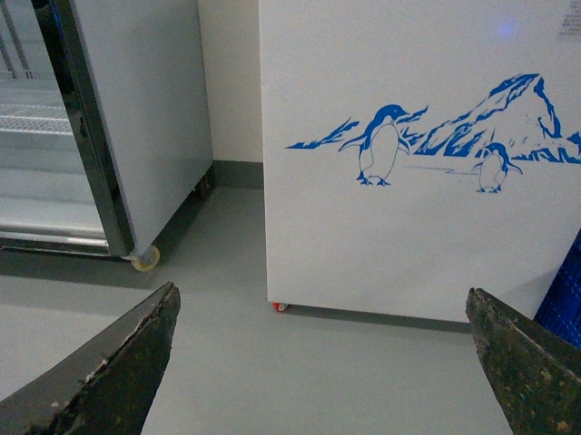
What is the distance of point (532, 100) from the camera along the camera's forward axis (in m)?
0.47

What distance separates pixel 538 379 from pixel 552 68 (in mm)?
511

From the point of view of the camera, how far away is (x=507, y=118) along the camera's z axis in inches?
18.91

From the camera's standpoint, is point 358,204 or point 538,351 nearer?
point 538,351

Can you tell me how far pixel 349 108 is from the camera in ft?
1.65

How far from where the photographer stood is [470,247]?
1.931 feet

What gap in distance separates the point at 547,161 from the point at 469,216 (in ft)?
0.41

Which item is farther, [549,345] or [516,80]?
[516,80]

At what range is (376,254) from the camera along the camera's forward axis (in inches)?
24.53

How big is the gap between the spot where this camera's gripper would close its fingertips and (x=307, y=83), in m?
0.45

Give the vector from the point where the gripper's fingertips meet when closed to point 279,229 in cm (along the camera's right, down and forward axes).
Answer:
(-2.8, -0.9, 52.9)

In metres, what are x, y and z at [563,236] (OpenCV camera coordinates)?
(0.423, 0.022, 0.555)

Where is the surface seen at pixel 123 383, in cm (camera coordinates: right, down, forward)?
(-3.4, 3.3, 7.3)

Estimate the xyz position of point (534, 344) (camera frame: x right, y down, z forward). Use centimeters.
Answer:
(5.1, 2.6, 7.5)

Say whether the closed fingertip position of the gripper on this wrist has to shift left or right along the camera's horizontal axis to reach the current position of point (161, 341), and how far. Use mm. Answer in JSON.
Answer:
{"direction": "left", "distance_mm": 41}

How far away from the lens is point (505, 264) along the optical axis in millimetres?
594

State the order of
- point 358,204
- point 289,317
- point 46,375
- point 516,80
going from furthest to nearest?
point 289,317, point 358,204, point 516,80, point 46,375

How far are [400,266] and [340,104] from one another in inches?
11.77

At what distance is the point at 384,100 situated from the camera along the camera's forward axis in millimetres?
491

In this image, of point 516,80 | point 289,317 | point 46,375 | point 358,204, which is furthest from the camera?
point 289,317

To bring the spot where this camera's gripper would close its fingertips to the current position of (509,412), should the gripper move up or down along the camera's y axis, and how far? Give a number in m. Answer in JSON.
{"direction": "down", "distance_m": 0.022}

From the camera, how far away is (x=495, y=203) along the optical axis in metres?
0.54

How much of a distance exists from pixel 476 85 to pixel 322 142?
0.21 m

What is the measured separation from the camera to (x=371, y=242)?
0.61 metres

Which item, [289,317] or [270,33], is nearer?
[270,33]

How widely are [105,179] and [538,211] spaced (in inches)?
28.46
